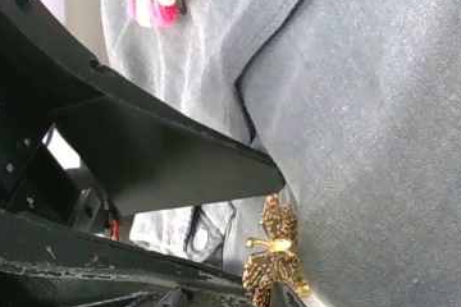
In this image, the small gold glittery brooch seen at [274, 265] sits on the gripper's right.
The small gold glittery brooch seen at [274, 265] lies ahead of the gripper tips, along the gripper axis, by 10 millimeters.
